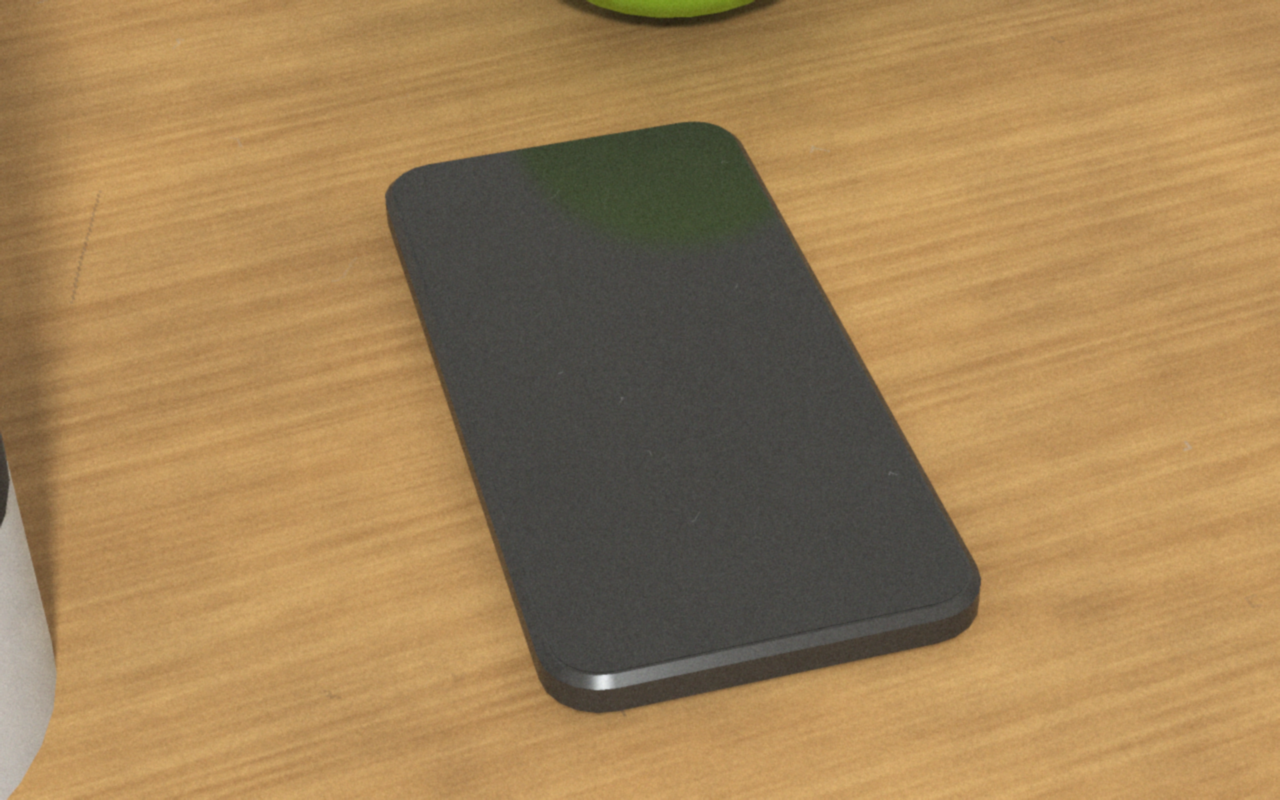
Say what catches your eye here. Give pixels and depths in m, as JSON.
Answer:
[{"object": "phone", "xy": [669, 421], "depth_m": 0.414}]

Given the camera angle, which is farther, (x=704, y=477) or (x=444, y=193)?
(x=444, y=193)

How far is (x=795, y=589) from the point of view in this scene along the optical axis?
0.381m

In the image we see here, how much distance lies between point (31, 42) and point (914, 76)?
0.192 m

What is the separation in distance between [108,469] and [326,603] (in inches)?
2.11

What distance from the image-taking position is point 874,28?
0.530m

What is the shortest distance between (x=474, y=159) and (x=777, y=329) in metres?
0.080

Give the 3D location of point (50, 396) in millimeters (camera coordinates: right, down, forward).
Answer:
(-105, -1, 437)

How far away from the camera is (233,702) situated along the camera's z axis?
0.377m

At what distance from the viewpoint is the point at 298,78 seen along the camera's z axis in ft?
1.705

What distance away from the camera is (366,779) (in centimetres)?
36.4

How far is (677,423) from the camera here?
1.358ft

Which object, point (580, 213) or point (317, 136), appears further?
point (317, 136)

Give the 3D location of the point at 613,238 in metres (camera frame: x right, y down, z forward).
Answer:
(-0.005, -0.030, 0.457)

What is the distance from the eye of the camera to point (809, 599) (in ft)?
1.246

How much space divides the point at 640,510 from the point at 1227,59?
194 mm

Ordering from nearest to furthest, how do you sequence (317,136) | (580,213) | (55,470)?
(55,470) → (580,213) → (317,136)

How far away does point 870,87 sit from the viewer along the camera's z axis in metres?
0.511
